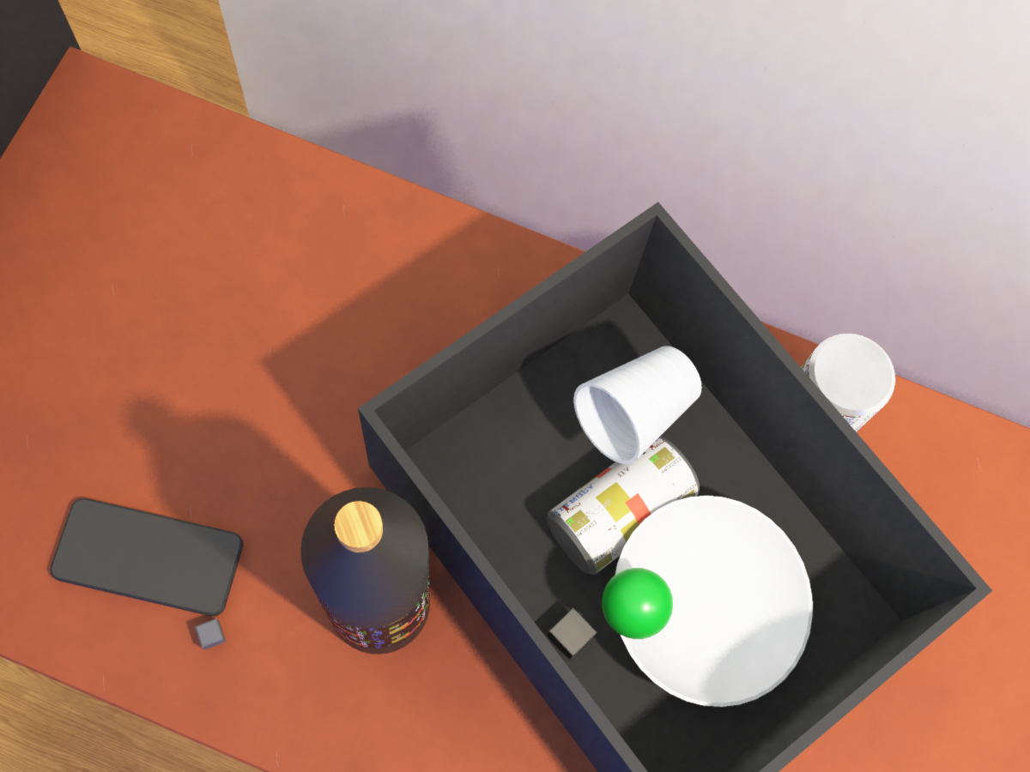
**Distance of the bowl at pixel <721, 600> from the lens? Tell me briefly.**
It's 113.0 cm away.

**distance from camera to the spot at pixel <711, 642>? Tell me briefly.**
I'd say 111.9 cm.

**Determine the distance from the bottle at pixel <369, 568> to the spot at pixel <693, 705>. Tell me briefly.**
~38.3 cm

